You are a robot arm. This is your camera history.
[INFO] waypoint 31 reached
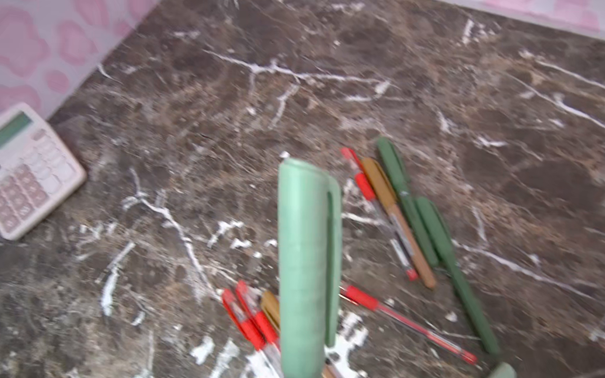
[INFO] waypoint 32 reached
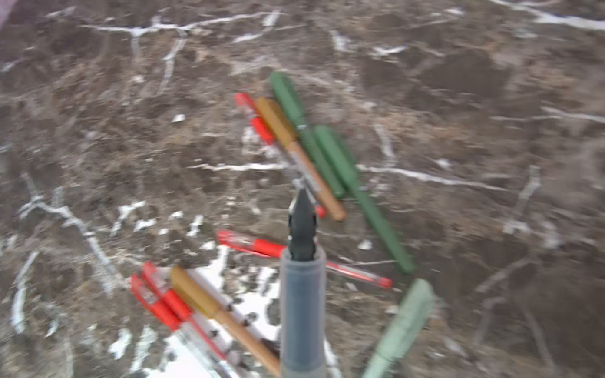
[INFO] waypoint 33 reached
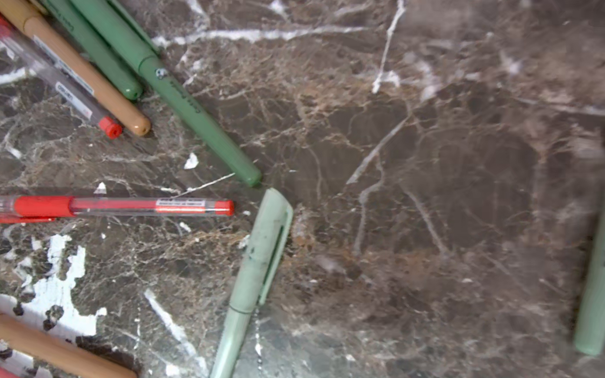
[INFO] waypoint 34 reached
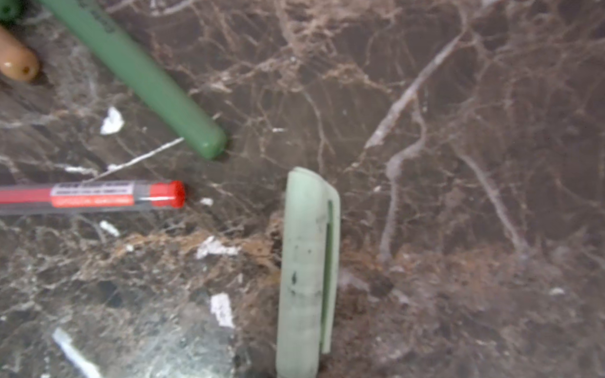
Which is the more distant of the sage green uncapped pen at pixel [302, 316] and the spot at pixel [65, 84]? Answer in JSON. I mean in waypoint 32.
{"answer": "spot at pixel [65, 84]"}
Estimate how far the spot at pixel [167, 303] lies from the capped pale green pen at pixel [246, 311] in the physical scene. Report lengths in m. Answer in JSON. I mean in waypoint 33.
{"answer_m": 0.046}
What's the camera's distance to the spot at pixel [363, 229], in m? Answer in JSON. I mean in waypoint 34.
{"answer_m": 0.096}
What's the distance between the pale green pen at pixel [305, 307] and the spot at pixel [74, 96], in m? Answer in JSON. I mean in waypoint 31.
{"answer_m": 0.550}
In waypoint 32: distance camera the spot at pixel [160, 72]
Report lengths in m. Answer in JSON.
{"answer_m": 0.346}
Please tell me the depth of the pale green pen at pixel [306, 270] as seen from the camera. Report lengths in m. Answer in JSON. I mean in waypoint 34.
{"answer_m": 0.085}
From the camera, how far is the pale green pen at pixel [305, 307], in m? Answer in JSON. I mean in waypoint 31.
{"answer_m": 0.074}
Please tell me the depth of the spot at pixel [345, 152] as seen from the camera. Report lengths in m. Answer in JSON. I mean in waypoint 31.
{"answer_m": 0.331}
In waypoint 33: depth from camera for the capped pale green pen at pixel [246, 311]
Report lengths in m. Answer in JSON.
{"answer_m": 0.141}
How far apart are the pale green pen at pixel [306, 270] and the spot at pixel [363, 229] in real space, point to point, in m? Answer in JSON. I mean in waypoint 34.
{"answer_m": 0.024}
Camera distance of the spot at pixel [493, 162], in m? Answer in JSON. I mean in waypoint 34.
{"answer_m": 0.097}
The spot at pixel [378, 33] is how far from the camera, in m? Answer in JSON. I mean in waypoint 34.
{"answer_m": 0.099}
